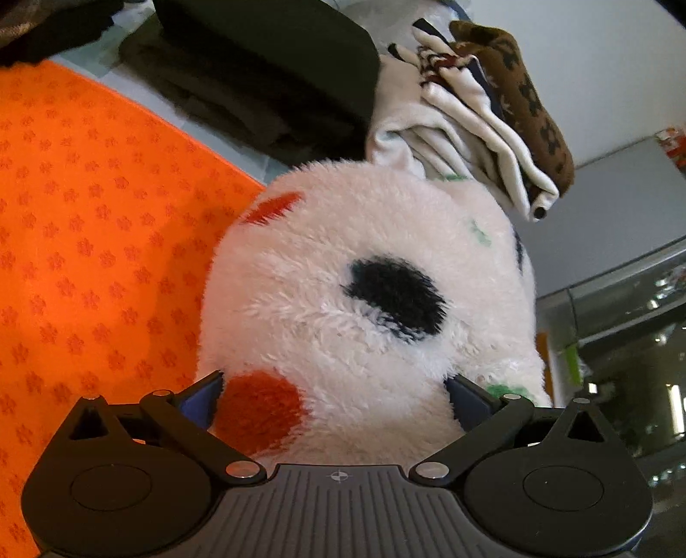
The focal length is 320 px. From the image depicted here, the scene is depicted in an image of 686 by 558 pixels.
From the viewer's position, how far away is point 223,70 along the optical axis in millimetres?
191

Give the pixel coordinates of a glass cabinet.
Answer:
(624, 322)

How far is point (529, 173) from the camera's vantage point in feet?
0.992

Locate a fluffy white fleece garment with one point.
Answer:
(365, 275)

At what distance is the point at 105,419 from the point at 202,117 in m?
0.247

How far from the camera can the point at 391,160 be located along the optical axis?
289 millimetres

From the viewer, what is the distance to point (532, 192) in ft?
1.061

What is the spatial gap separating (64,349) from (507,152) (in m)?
0.396

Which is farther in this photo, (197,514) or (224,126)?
(224,126)

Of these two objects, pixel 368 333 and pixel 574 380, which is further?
pixel 574 380

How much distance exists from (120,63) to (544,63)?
108.3cm

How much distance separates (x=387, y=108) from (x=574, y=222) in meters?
1.073

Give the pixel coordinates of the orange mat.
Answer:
[85,214]

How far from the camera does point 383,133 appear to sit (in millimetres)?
279

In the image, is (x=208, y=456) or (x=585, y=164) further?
(x=585, y=164)

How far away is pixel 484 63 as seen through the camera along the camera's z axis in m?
0.239

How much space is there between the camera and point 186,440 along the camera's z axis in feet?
0.216

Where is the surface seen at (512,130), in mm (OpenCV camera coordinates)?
(173, -153, 271)

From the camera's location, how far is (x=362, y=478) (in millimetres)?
57

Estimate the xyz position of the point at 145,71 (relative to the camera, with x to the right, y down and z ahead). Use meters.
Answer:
(-0.159, -0.172, 0.185)
